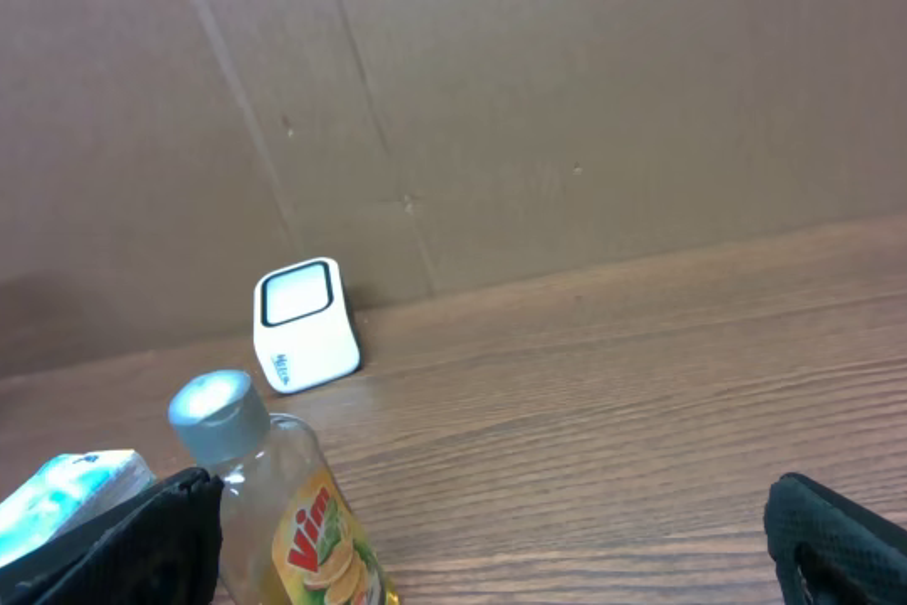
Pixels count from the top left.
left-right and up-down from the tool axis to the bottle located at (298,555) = left by 8.6 centimetres, then down by 11.5 centimetres
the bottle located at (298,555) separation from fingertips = 16.7 centimetres
